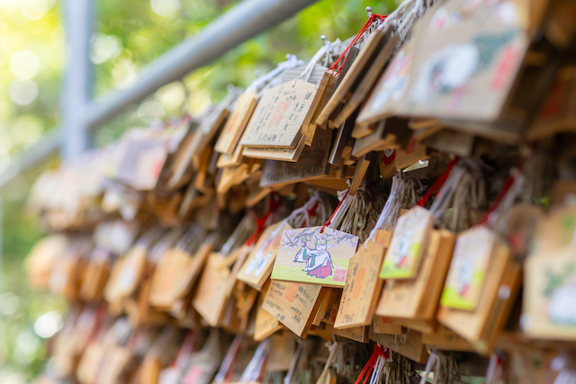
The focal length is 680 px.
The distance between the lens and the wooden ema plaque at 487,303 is fifty-nine centimetres.
